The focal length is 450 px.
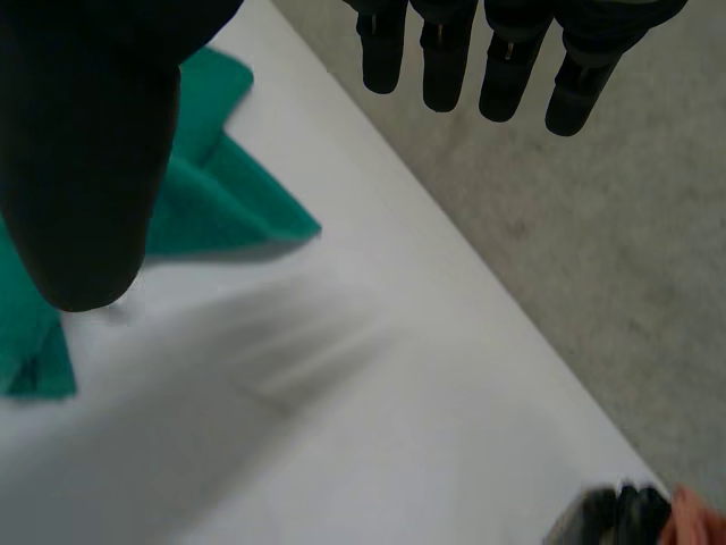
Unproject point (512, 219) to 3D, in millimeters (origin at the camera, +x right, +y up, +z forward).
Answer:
(228, 73, 665)

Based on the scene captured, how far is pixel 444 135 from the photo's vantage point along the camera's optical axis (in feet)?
2.29

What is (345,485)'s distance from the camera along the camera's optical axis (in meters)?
0.26

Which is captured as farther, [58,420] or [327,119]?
[327,119]

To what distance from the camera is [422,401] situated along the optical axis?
356 mm

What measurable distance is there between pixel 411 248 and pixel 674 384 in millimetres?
405

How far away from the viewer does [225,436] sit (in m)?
0.23

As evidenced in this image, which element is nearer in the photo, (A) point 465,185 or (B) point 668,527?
(B) point 668,527

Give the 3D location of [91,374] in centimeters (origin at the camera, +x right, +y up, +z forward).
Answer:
(-12.2, -4.8, 20.3)

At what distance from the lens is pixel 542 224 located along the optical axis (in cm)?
64.3

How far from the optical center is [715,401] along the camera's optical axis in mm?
570

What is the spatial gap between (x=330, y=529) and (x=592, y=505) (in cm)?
30.1

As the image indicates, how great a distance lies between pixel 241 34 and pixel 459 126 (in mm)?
340

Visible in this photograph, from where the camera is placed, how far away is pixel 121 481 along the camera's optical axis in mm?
184

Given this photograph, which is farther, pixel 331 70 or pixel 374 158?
pixel 331 70

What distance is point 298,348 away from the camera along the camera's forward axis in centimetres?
30.2

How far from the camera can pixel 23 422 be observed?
175 mm

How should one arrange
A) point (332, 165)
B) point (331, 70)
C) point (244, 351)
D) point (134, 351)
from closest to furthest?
1. point (134, 351)
2. point (244, 351)
3. point (332, 165)
4. point (331, 70)

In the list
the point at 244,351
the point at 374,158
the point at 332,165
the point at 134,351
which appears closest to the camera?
the point at 134,351

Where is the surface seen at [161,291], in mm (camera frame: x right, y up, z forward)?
(-114, -13, 257)

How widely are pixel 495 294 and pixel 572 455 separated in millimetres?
229

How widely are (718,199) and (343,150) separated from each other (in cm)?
46.3

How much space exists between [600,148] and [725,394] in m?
0.35
